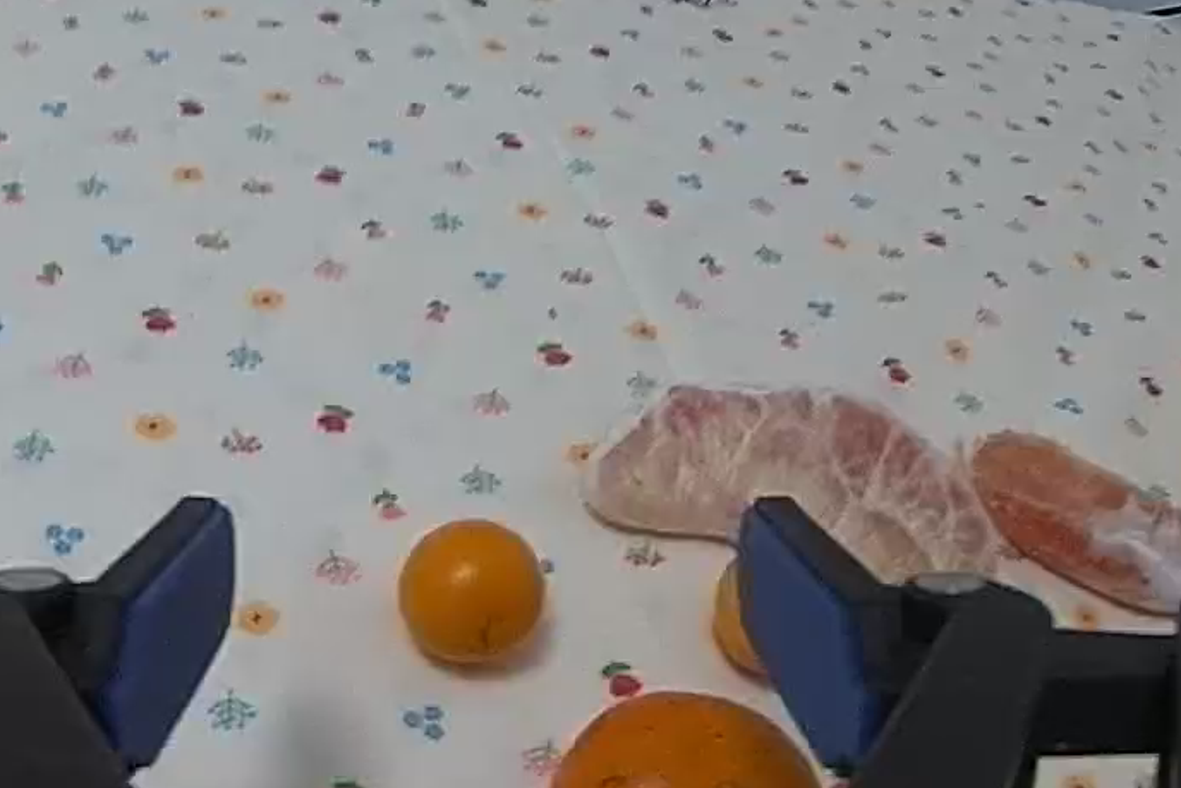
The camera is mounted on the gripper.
If the image's left-right axis were kept as is, which side of the larger orange at (687, 781) would the small orange at (474, 591) be on: right or left? Answer: left
For someone facing the camera, would it be right to tell them the larger orange at (687, 781) is on their right compared to the small orange at (474, 591)? Answer: no
